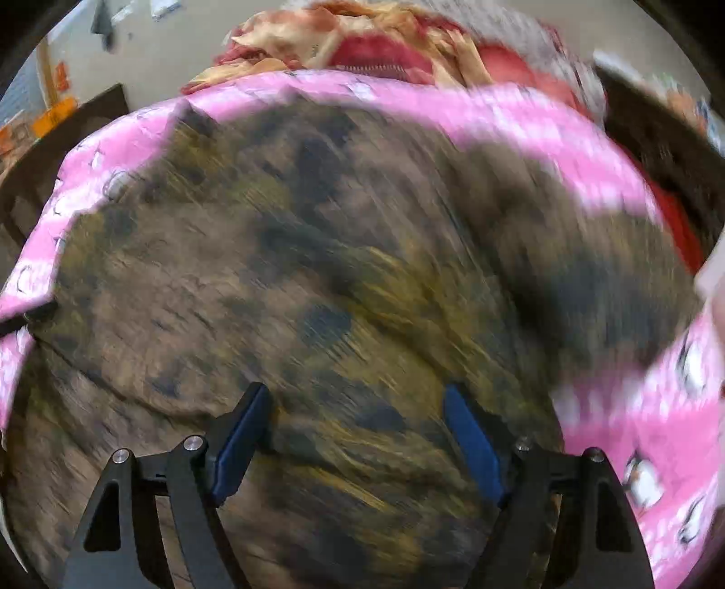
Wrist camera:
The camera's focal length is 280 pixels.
<question>For this image, determine the depth of the spot at pixel 463,304. Give it in centimetres.</question>
<answer>approximately 11.9 cm</answer>
<question>How far is the spot at pixel 177,205 from where the picture was taken in centimetres?</question>
<answer>approximately 15.9 cm</answer>
<question>Tell me if the spot at pixel 148,397 is beyond 5 cm from the camera. Return a boolean.</question>
<answer>true</answer>
<question>Estimate the real-world distance between the spot at pixel 276,531 and the spot at pixel 463,304. Give it in centimetres.</question>
<answer>approximately 12.4 cm</answer>
<question>Tell me the distance from the viewpoint to the spot at pixel 276,531. Give it in centimetres.</question>
<answer>approximately 7.8 cm</answer>
